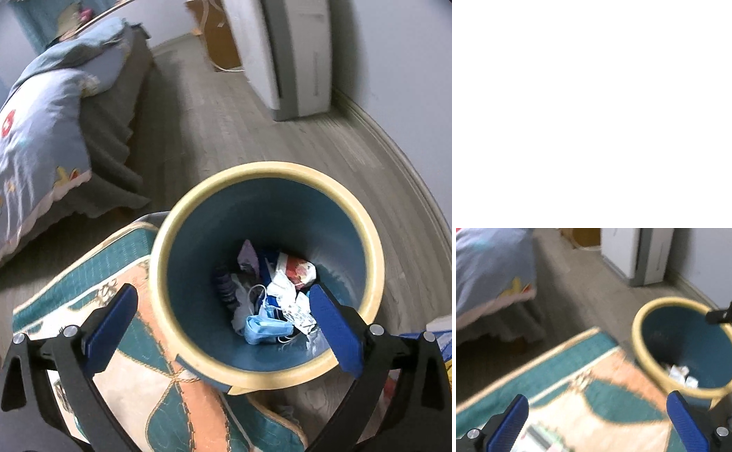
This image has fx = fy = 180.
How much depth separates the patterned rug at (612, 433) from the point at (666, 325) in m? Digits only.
0.199

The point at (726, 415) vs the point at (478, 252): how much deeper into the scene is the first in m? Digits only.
0.158

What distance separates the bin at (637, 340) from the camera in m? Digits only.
0.316

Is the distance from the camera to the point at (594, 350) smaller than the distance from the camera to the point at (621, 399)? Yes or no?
No

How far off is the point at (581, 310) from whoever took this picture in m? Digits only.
0.780

